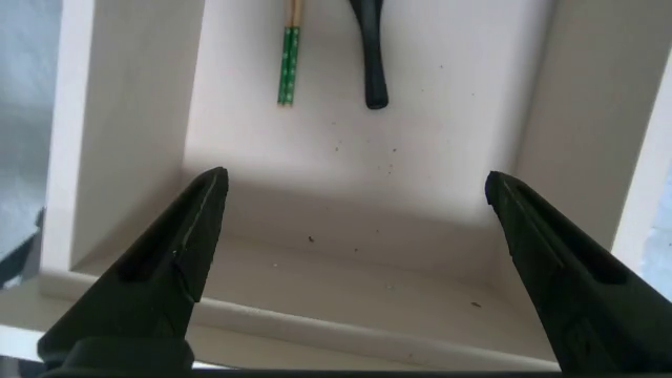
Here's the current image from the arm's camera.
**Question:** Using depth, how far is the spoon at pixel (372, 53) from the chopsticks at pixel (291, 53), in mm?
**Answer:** 77 millimetres or so.

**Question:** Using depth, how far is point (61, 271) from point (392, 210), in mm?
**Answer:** 269 millimetres or so.

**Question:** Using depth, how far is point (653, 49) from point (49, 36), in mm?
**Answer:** 999 millimetres or so.

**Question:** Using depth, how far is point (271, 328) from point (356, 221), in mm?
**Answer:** 156 millimetres or so.

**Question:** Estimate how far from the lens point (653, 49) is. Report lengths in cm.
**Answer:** Roughly 20.8 centimetres.

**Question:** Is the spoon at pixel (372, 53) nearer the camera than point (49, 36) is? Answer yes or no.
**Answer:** Yes

